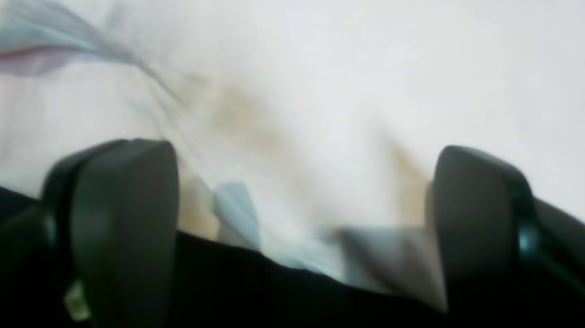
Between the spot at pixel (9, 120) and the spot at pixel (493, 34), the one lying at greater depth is the spot at pixel (9, 120).
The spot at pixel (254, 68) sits 18 cm from the camera.
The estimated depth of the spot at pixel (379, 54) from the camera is 17 cm.
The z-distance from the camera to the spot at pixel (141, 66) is 19 cm.
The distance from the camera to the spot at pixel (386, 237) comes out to 17 cm.
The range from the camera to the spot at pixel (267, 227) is 18 cm.
